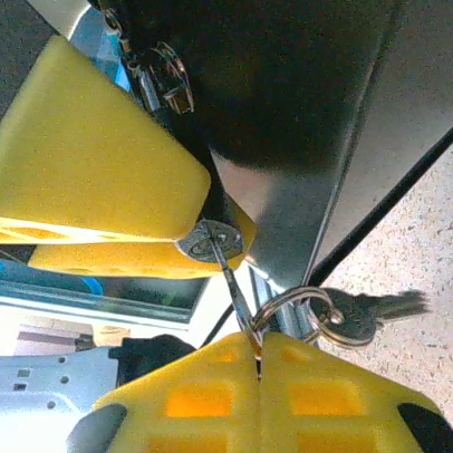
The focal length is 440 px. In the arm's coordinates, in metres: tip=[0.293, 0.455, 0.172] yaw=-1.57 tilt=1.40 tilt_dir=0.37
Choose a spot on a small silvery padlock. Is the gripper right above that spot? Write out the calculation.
Small silvery padlock: at (210, 242)
Spot straight below the gripper: right of the picture
Gap right in the picture: about 0.008 m (measured in the arm's xy plane; from this camera angle, the point appears left of the landing spot)
Gap up in the picture: about 0.020 m
Picture right, in the arm's axes = (cos(yaw), sin(yaw)) = (cos(-1.57), sin(-1.57)) = (0.001, -1.000)
Picture up, in the arm's axes = (-sin(yaw), cos(yaw)) = (1.000, 0.001)
Move = gap right * picture right + gap up * picture up = 0.008 * (0.001, -1.000) + 0.020 * (1.000, 0.001) = (0.020, -0.008) m
Goal = tip + move = (0.293, 0.455) + (0.020, -0.008) = (0.313, 0.447) m
Distance to move = sqrt(0.020^2 + (-0.008)^2) = 0.022 m
Lined up (within 0.02 m)? 0.022 >= 0.02, so no
